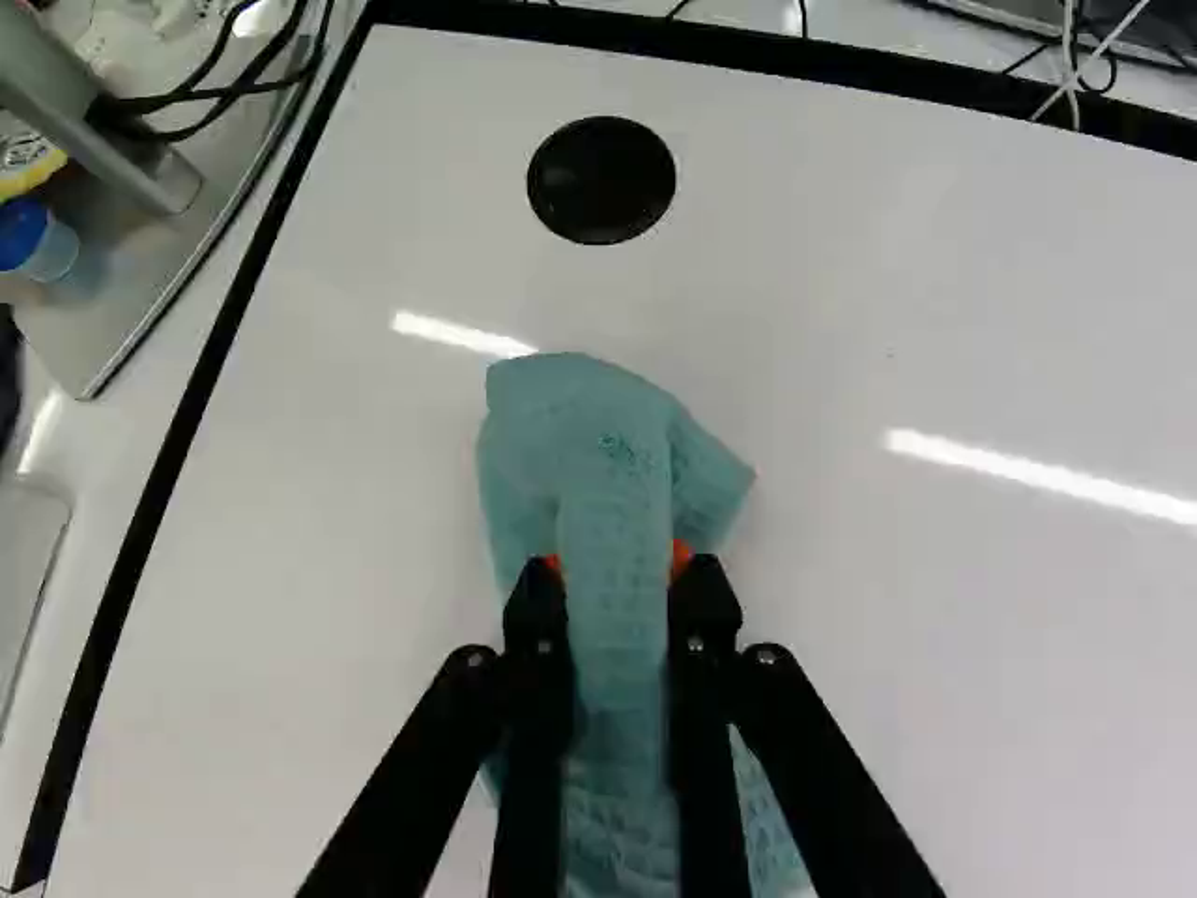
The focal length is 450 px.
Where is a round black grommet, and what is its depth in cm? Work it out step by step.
Pixel: (599, 182)
Edges: (526, 181), (676, 181)
Apparent span = 676 - 526 = 150 px
Real span: about 9.0 cm
Depth = focal length * real span / apparent span = 450 * 9.0 / 150 = 27.0 cm
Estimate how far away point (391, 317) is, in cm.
25.6
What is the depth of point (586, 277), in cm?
25.6
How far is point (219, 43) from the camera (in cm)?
29.3
